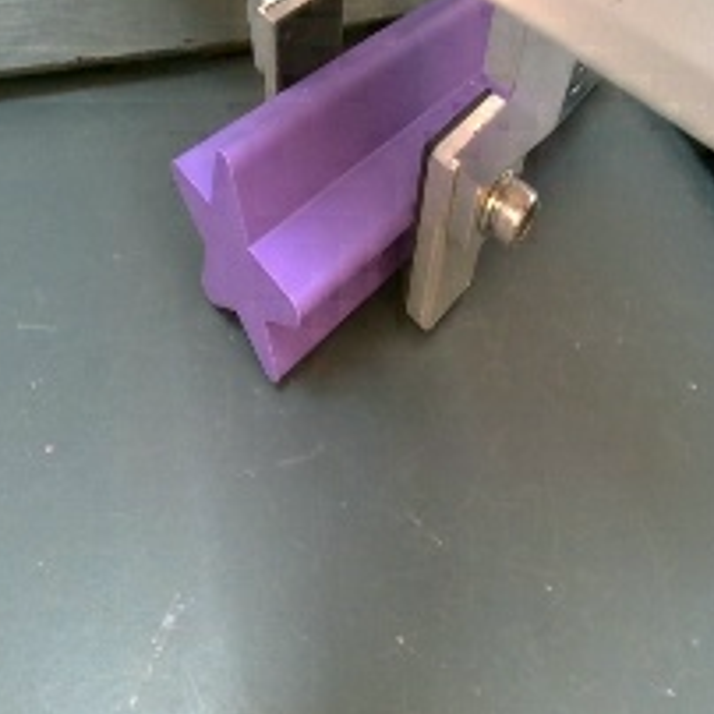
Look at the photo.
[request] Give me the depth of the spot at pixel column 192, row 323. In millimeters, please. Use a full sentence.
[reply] The z-distance from the camera to the spot at pixel column 192, row 323 is 136 millimeters.
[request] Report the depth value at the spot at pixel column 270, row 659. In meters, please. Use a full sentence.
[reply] In camera coordinates, the spot at pixel column 270, row 659 has a depth of 0.104 meters.
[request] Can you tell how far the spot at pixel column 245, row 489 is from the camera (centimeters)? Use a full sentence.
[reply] The distance between the lens and the spot at pixel column 245, row 489 is 11.8 centimeters.
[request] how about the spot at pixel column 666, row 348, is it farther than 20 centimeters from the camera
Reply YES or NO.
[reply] NO
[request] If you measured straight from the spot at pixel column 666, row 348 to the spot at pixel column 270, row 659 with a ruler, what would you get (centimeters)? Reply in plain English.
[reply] Straight-line distance, the spot at pixel column 666, row 348 to the spot at pixel column 270, row 659: 11.4 centimeters.
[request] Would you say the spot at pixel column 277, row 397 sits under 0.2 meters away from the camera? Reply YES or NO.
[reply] YES
